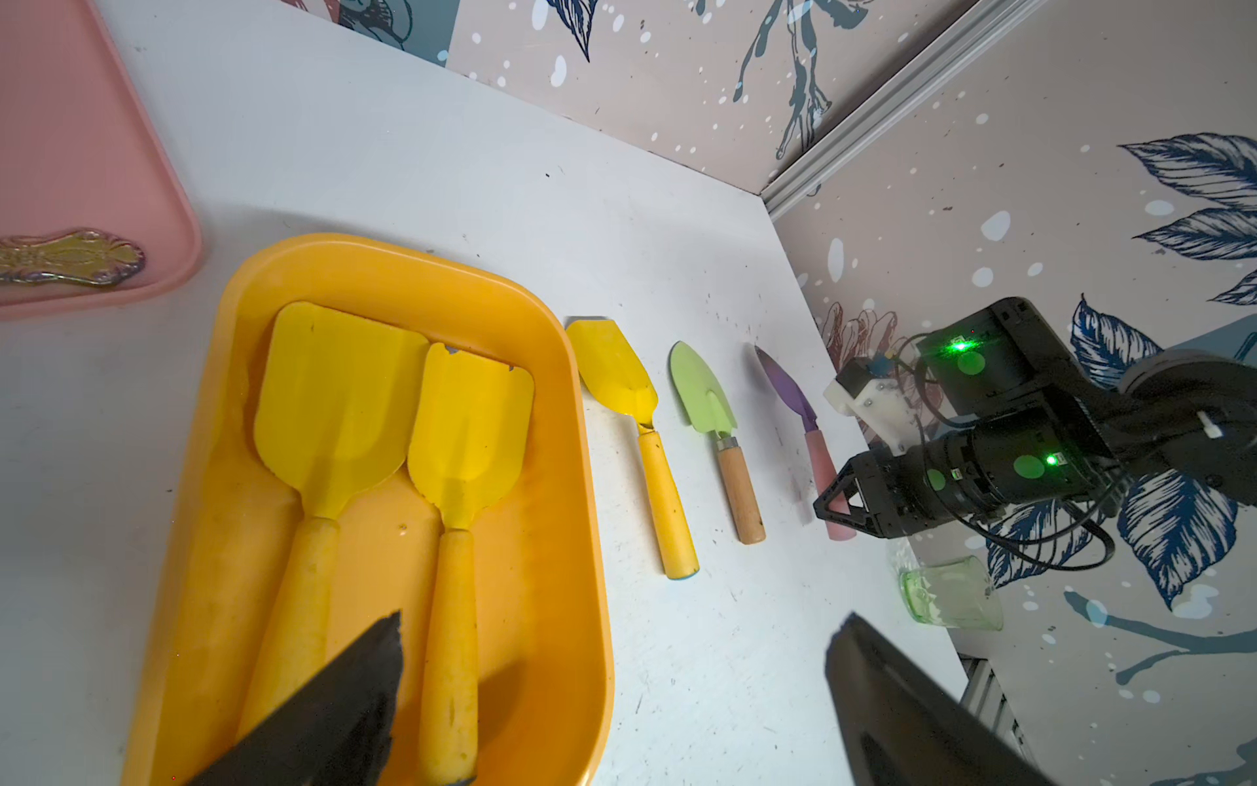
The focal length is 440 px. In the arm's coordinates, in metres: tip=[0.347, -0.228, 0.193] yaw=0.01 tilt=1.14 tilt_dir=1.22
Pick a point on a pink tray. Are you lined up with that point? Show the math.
Pink tray: pixel (111, 189)
Spot straight below the gripper: (401, 656)
Error right in the picture ≈ -0.180 m
Error up in the picture ≈ 0.180 m
Picture right, in the arm's axes = (cos(yaw), sin(yaw)) = (cos(0.01), sin(0.01)) = (1.000, 0.010)
Picture up, in the arm's axes = (-sin(yaw), cos(yaw)) = (-0.010, 1.000)
Move = error right × picture right + error up × picture up = -0.180 × (1.000, 0.010) + 0.180 × (-0.010, 1.000) = (-0.182, 0.178) m
Target = tip + move = (0.347, -0.228) + (-0.182, 0.178) = (0.165, -0.050) m
Length of the move = √((-0.182)² + 0.178²) = 0.255 m
Lined up (within 0.02 m)? 0.255 ≥ 0.02, so no
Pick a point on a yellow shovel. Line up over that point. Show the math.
Yellow shovel: pixel (465, 462)
Spot straight below the gripper: (401, 656)
Error right in the picture ≈ 0.009 m
Error up in the picture ≈ 0.091 m
Picture right, in the arm's axes = (cos(yaw), sin(yaw)) = (cos(0.01), sin(0.01)) = (1.000, 0.010)
Picture up, in the arm's axes = (-sin(yaw), cos(yaw)) = (-0.010, 1.000)
Move = error right × picture right + error up × picture up = 0.009 × (1.000, 0.010) + 0.091 × (-0.010, 1.000) = (0.008, 0.091) m
Target = tip + move = (0.347, -0.228) + (0.008, 0.091) = (0.355, -0.137) m
Length of the move = √(0.008² + 0.091²) = 0.091 m
Lined up already (within 0.02 m)? 0.091 ≥ 0.02, so no
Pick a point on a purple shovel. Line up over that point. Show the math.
Purple shovel: pixel (787, 388)
Spot straight below the gripper: (401, 656)
Error right in the picture ≈ 0.346 m
Error up in the picture ≈ 0.250 m
Picture right, in the arm's axes = (cos(yaw), sin(yaw)) = (cos(0.01), sin(0.01)) = (1.000, 0.010)
Picture up, in the arm's axes = (-sin(yaw), cos(yaw)) = (-0.010, 1.000)
Move = error right × picture right + error up × picture up = 0.346 × (1.000, 0.010) + 0.250 × (-0.010, 1.000) = (0.343, 0.253) m
Target = tip + move = (0.347, -0.228) + (0.343, 0.253) = (0.690, 0.025) m
Length of the move = √(0.343² + 0.253²) = 0.426 m
Lined up already (within 0.02 m)? 0.426 ≥ 0.02, so no
